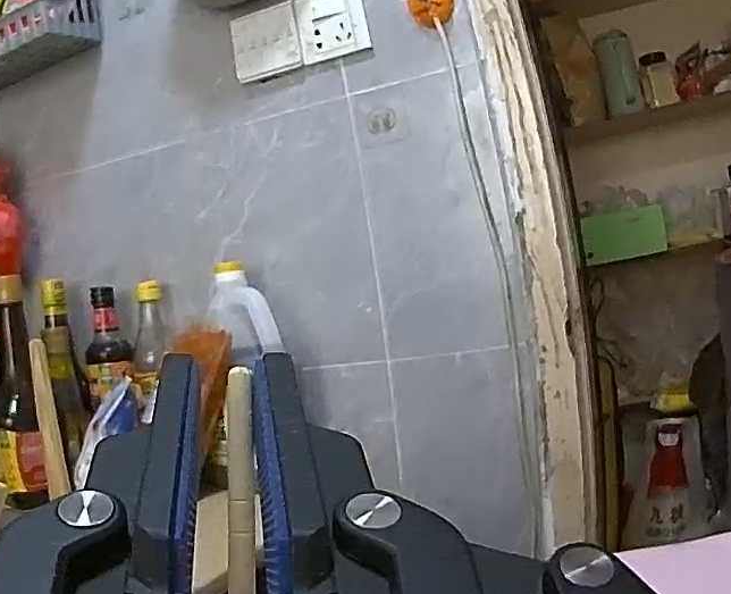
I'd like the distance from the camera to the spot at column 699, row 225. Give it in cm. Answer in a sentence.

The estimated depth of the spot at column 699, row 225 from the camera is 177 cm.

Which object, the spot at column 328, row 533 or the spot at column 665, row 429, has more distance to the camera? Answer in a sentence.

Out of the spot at column 328, row 533 and the spot at column 665, row 429, the one further from the camera is the spot at column 665, row 429.

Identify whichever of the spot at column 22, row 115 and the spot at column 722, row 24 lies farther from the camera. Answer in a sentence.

Of the spot at column 22, row 115 and the spot at column 722, row 24, the one farther from the camera is the spot at column 722, row 24.

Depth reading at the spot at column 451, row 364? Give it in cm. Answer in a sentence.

From where the picture was taken, the spot at column 451, row 364 is about 75 cm away.

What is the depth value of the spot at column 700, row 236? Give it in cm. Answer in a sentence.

The spot at column 700, row 236 is at a depth of 175 cm.

